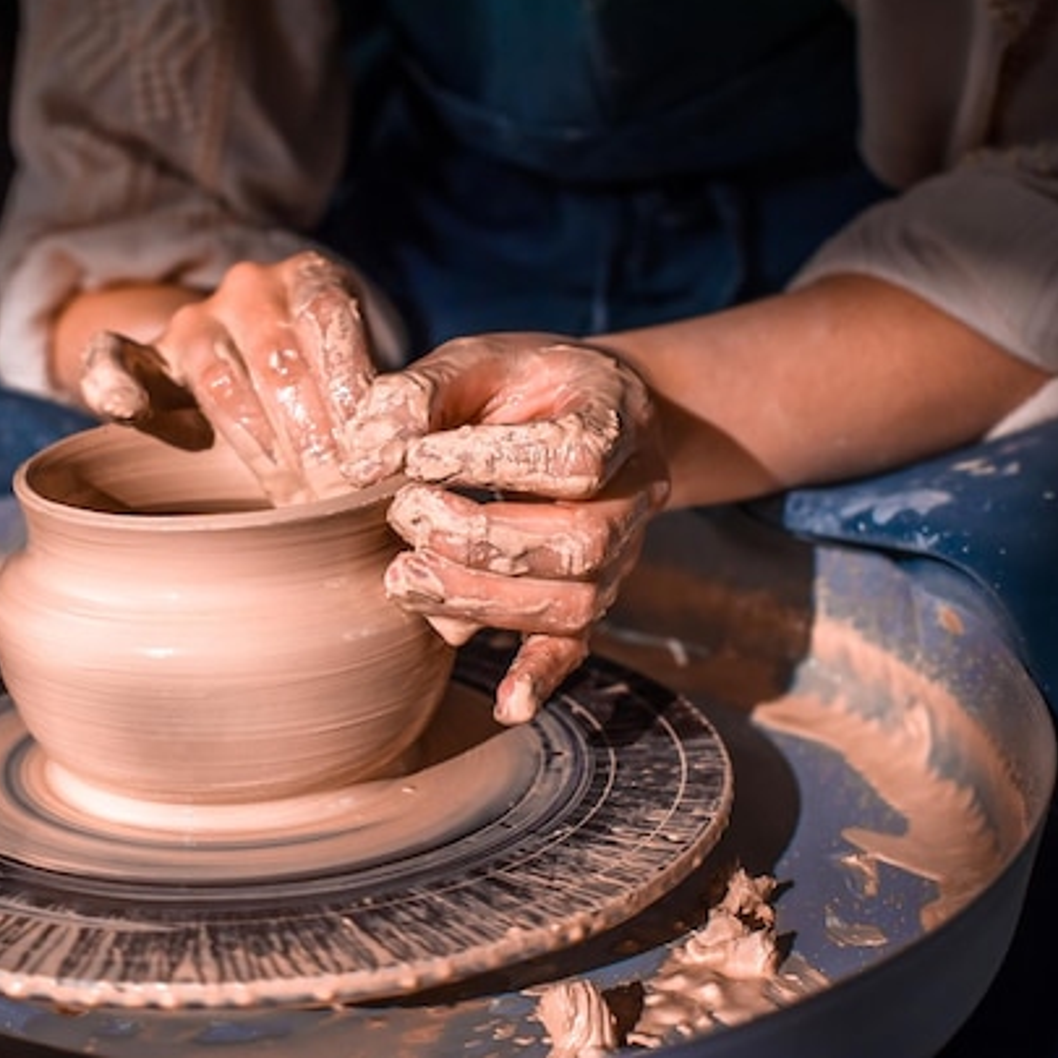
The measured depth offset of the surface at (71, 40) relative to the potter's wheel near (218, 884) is forty centimetres.
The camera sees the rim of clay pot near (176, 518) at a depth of seventy-nine centimetres.
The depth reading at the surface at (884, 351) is one hundred centimetres.
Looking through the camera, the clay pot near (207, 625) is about seventy-nine centimetres away.
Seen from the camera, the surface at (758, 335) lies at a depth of one hundred centimetres.
